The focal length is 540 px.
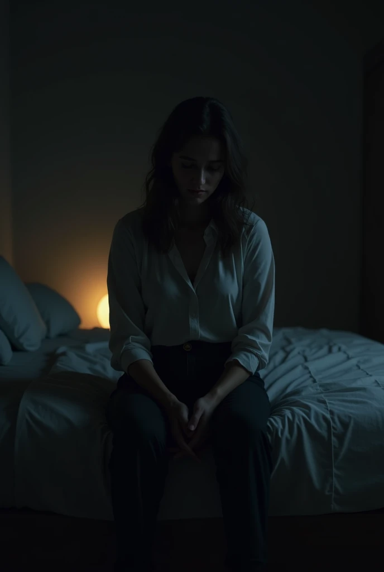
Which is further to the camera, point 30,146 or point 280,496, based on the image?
point 30,146

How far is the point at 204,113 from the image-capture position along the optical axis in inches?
54.3

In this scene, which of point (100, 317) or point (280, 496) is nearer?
point (280, 496)

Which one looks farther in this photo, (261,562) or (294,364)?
(294,364)

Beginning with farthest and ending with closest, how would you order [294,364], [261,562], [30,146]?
[30,146], [294,364], [261,562]

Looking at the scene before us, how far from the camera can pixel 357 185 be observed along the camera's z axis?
340 centimetres

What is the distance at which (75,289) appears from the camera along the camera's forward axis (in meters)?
3.40

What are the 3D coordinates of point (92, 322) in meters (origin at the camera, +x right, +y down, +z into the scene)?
(-0.63, 0.23, 3.44)

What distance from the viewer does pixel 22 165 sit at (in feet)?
10.9

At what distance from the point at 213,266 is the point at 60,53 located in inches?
95.4

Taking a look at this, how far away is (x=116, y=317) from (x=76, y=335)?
1292 mm

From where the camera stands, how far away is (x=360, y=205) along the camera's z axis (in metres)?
3.42

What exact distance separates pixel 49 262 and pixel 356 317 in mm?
1987

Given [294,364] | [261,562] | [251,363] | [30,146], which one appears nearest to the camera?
[261,562]

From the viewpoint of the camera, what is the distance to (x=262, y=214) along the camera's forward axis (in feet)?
11.1

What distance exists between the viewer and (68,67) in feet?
10.7

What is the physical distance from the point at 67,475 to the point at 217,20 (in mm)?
2945

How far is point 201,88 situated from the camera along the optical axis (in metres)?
3.31

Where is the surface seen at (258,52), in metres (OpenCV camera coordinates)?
(0.41, -1.43, 3.31)

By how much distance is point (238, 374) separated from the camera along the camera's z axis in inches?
51.6

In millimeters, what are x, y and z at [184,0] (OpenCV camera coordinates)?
(-46, -1728, 3277)

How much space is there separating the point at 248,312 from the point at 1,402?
0.68 metres

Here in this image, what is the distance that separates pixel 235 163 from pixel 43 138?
7.22 feet
